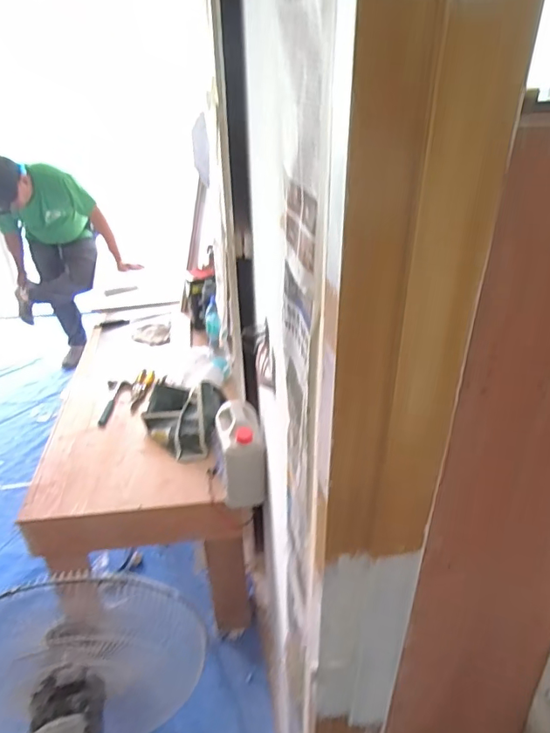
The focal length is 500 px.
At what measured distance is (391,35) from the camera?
0.27 m

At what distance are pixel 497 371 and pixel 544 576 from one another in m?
0.45

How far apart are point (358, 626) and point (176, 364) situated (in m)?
1.46

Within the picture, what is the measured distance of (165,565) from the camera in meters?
1.86

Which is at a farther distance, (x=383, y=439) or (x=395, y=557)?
(x=395, y=557)

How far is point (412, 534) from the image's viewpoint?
1.583ft

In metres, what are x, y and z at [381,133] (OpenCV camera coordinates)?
(0.062, -0.136, 0.295)

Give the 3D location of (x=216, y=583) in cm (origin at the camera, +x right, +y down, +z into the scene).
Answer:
(-17.6, 64.9, 150.8)

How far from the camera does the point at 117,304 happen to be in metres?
2.42

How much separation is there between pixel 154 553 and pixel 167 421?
625 millimetres

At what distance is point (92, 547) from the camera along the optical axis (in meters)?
1.41

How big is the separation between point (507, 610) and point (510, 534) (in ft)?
0.61

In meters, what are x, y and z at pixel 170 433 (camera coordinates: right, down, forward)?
(-0.315, 0.202, 1.521)

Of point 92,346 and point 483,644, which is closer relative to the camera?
point 483,644

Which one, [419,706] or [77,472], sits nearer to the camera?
[419,706]

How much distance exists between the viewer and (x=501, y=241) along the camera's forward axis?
1.857 feet

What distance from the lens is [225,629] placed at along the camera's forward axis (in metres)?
1.61

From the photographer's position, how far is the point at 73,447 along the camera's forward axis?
154.8cm

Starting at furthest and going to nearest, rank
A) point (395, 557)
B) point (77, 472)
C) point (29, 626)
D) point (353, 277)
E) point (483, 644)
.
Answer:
point (29, 626), point (77, 472), point (483, 644), point (395, 557), point (353, 277)

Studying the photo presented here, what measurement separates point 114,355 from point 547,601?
1.63 meters

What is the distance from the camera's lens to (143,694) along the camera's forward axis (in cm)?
92.9

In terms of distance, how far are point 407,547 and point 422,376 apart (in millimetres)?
200

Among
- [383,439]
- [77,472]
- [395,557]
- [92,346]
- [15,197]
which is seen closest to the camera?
[383,439]
